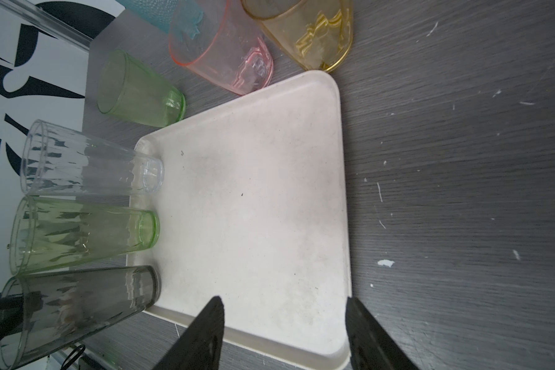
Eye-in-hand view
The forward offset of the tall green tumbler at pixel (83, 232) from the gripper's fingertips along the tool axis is 13.5cm.
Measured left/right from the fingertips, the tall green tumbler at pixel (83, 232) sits 24.6cm to the left.
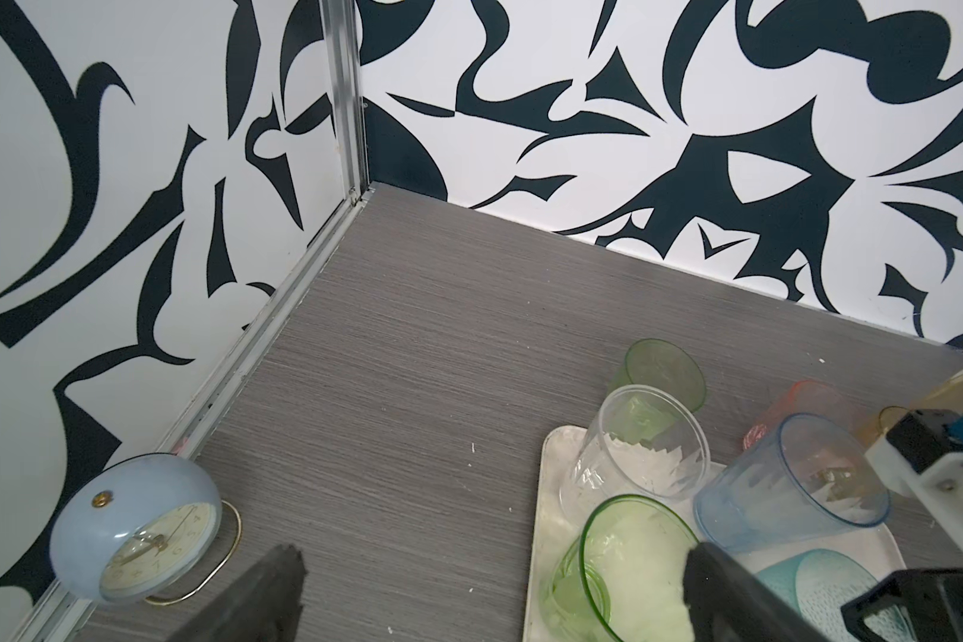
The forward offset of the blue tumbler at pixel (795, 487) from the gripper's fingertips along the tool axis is 14.5cm.
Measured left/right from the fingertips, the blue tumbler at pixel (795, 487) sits 21.9cm to the right.
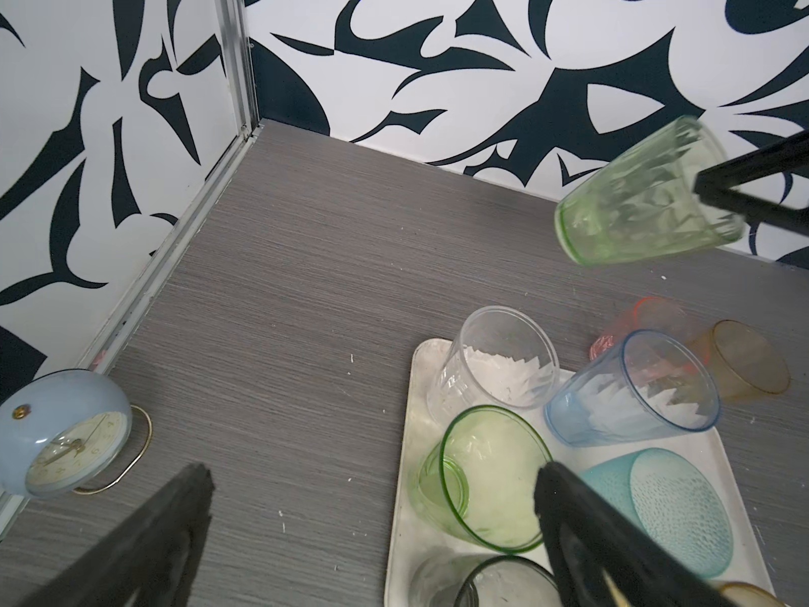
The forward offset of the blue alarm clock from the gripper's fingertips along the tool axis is 11.2cm.
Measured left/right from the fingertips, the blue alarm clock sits 22.5cm to the left.
